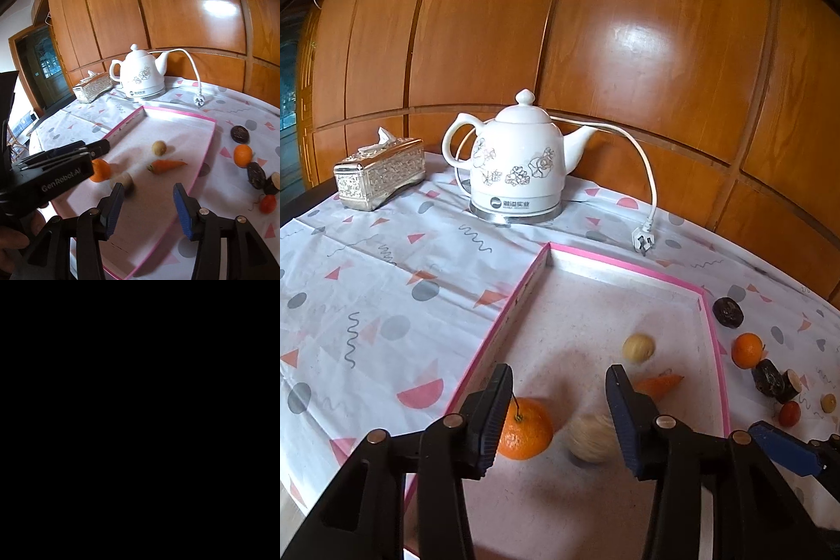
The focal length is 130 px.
Input: Estimate the distance from the camera to the dark round fruit @ (240, 134). Round it. Reply in plain English.
Output: Relative to the camera, the dark round fruit @ (240, 134) sits at a depth of 0.21 m.
Input: Please tell me the depth of the spot at pixel (89, 204) as seen from the camera. Round it. Reply in plain English.
Output: The spot at pixel (89, 204) has a depth from the camera of 0.18 m.
Input: What depth would a depth sensor at the camera report for the spot at pixel (115, 124)? Round it. Reply in plain English.
Output: The spot at pixel (115, 124) sits 0.35 m from the camera.
Input: Which is the far one, the spot at pixel (59, 82) or the spot at pixel (146, 195)? Reply in plain English.
Output: Of the spot at pixel (59, 82) and the spot at pixel (146, 195), the more remote from the camera is the spot at pixel (59, 82).
Input: Ranking the spot at pixel (261, 163) and the spot at pixel (105, 133) by distance from the camera, which comes out farther? Reply in plain English.
Output: Checking the spot at pixel (261, 163) against the spot at pixel (105, 133), the farther from the camera turns out to be the spot at pixel (105, 133).
Input: What is the distance between the camera and the spot at pixel (238, 137)? Round it. Reply in plain English.
Output: Relative to the camera, the spot at pixel (238, 137) sits at a depth of 0.21 m.
